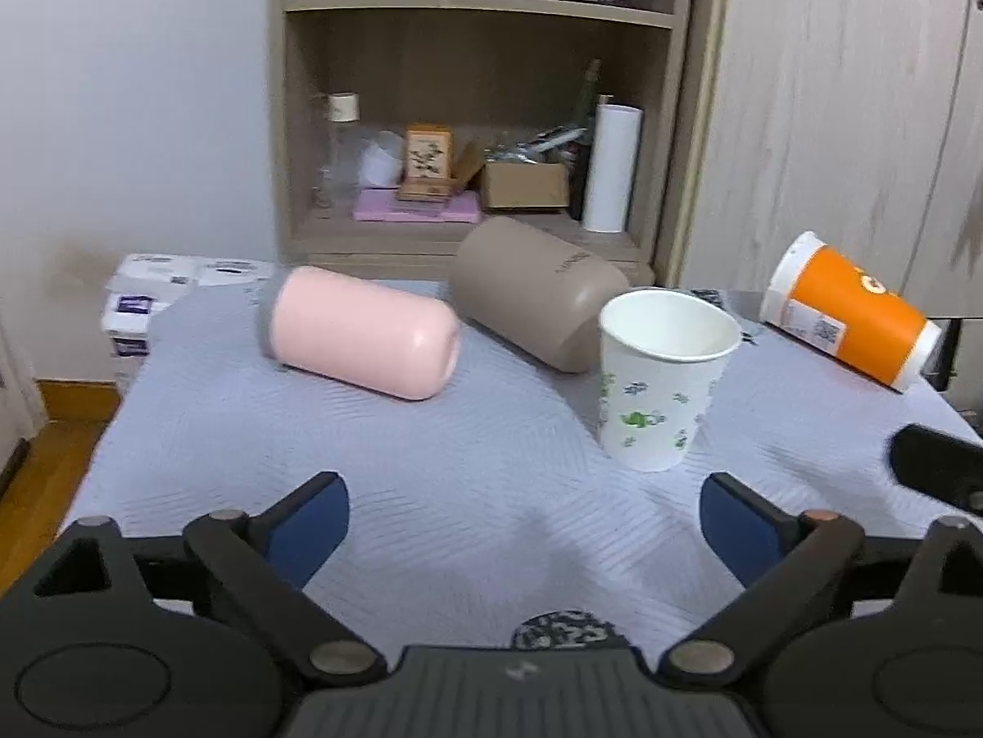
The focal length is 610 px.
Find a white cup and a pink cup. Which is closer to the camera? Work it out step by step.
White cup: at (640, 398), depth ~ 30.0 cm
Pink cup: at (362, 332), depth ~ 33.8 cm
Depths: 30.0 < 33.8
Closer to the camera: white cup
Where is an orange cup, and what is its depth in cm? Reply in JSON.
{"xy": [822, 299], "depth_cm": 42.3}
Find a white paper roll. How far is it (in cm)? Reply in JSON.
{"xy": [617, 121], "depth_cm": 77.4}
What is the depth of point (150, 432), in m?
0.30
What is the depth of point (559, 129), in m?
0.94
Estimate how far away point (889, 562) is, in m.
0.08
